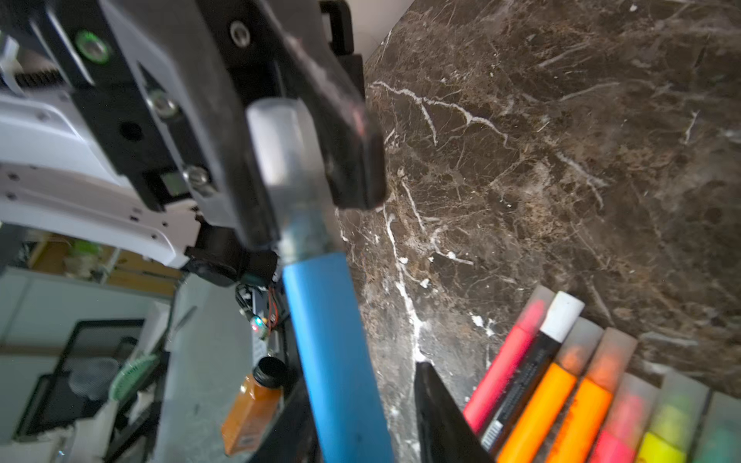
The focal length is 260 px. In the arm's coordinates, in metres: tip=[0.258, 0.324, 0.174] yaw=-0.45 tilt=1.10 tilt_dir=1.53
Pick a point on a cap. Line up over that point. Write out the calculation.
Cap: pixel (575, 352)
Where the gripper would land: (493, 381)
Gap right in the image ~ 0.057 m
Gap up in the image ~ 0.017 m
Image right, in the arm's axes = (cos(yaw), sin(yaw)) = (cos(-0.45), sin(-0.45)) = (0.900, -0.435)
Image up, in the arm's axes = (-sin(yaw), cos(yaw)) = (0.435, 0.900)
Move = gap right * image right + gap up * image up = 0.057 * (0.900, -0.435) + 0.017 * (0.435, 0.900) = (0.059, -0.009) m
Target = tip + move = (0.258, 0.324) + (0.059, -0.009) = (0.317, 0.315) m
Length of the move = sqrt(0.059**2 + (-0.009)**2) = 0.060 m
Lined up before the move (within 0.02 m)? 0.060 >= 0.02, so no
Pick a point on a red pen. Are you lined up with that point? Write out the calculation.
Red pen: pixel (482, 402)
Where the gripper would land: (493, 381)
Gap right in the image ~ -0.010 m
Gap up in the image ~ -0.014 m
Image right, in the arm's axes = (cos(yaw), sin(yaw)) = (cos(-0.45), sin(-0.45)) = (0.900, -0.435)
Image up, in the arm's axes = (-sin(yaw), cos(yaw)) = (0.435, 0.900)
Move = gap right * image right + gap up * image up = -0.010 * (0.900, -0.435) + (-0.014) * (0.435, 0.900) = (-0.015, -0.008) m
Target = tip + move = (0.258, 0.324) + (-0.015, -0.008) = (0.243, 0.316) m
Length of the move = sqrt((-0.015)**2 + (-0.008)**2) = 0.017 m
Lined up (within 0.02 m)? 0.017 < 0.02, so yes
